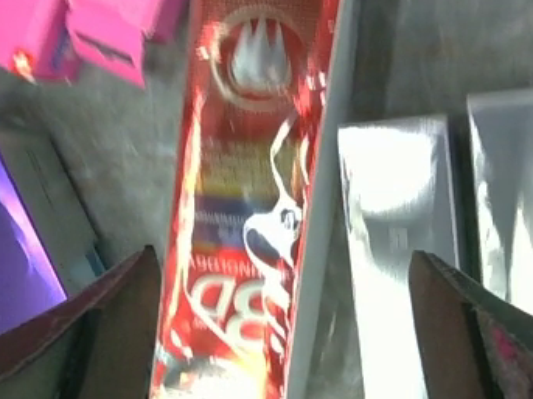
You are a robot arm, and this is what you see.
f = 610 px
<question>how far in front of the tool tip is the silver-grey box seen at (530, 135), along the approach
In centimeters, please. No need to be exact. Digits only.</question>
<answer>6</answer>
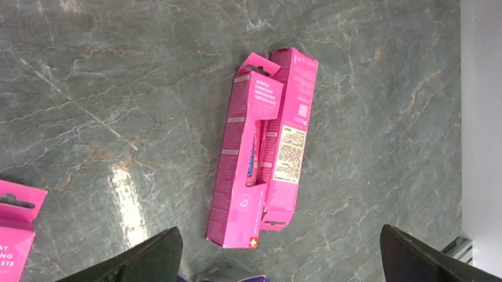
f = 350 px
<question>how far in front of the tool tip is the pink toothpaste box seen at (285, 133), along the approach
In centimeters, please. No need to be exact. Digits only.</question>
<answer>18</answer>
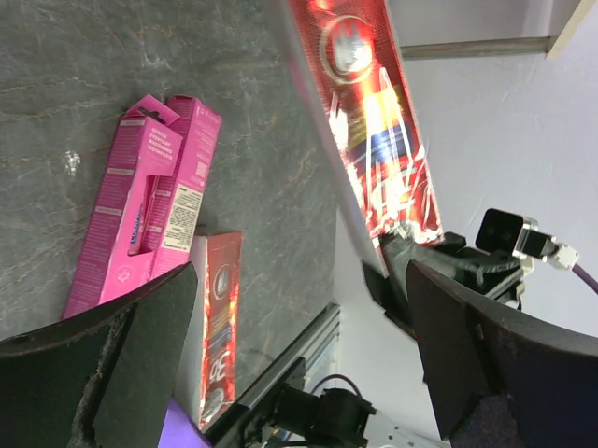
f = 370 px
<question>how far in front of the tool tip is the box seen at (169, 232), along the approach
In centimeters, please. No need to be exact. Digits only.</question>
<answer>11</answer>
